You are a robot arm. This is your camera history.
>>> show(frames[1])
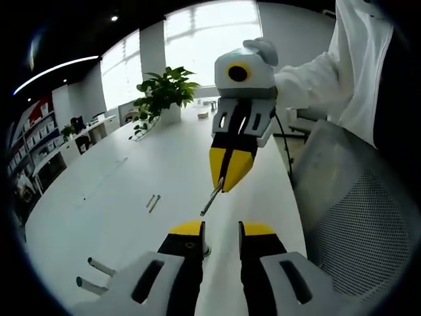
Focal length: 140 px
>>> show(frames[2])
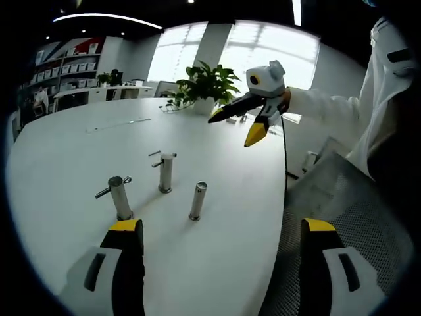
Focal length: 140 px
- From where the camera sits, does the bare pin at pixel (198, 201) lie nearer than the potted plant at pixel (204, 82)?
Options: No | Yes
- Yes
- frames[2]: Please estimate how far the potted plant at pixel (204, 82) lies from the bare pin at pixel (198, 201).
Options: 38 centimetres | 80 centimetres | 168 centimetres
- 80 centimetres
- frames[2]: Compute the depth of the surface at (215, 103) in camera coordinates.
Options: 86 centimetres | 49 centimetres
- 86 centimetres
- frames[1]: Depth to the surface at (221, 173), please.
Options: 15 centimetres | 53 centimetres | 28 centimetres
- 15 centimetres
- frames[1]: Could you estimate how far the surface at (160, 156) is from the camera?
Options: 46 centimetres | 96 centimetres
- 46 centimetres
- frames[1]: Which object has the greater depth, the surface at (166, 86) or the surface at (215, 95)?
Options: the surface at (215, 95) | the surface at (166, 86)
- the surface at (215, 95)
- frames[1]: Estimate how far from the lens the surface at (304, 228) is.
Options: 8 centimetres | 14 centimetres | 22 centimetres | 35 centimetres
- 22 centimetres
